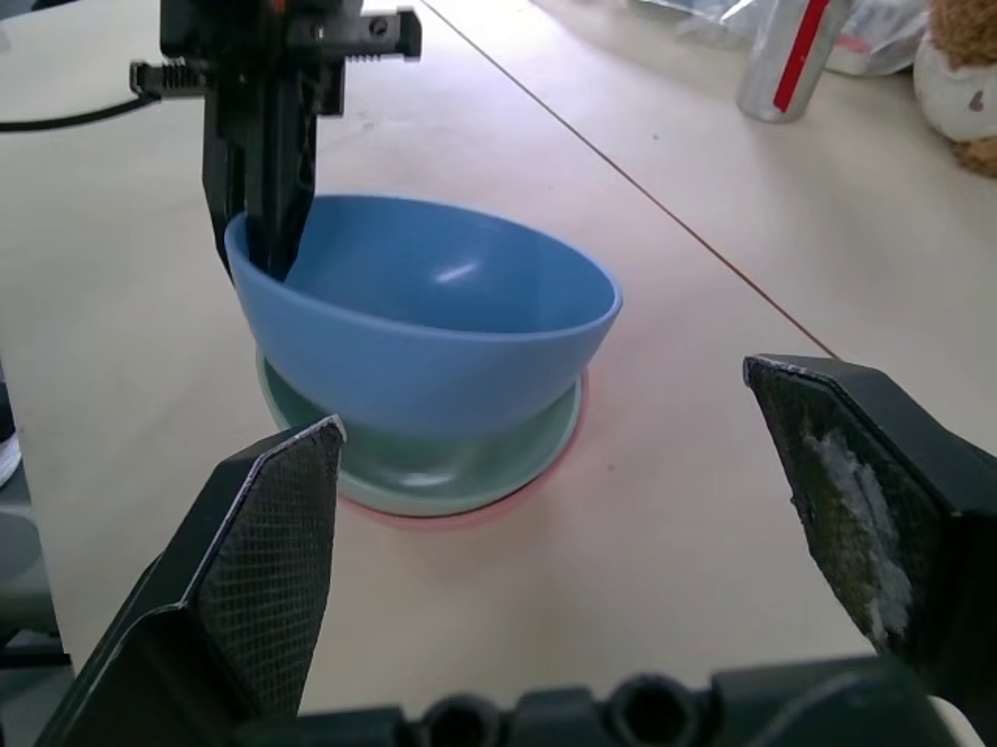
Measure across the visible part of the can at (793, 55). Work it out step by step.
Real size ≈ 5.1 cm
Opposite edges: (756, 39), (823, 69)
Apparent size = √((823 - 756)² + (69 - 39)²) = 73 px
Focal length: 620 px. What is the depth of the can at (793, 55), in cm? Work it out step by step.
Depth = focal length · real size / apparent size = 620 · 5.1 / 73 = 43.3 cm
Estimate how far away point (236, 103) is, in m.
0.195
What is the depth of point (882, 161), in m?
0.444
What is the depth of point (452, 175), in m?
0.414
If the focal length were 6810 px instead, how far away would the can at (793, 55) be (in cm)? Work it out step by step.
Depth = focal length · real size / apparent size = 6810 · 5.1 / 73 = 475.8 cm
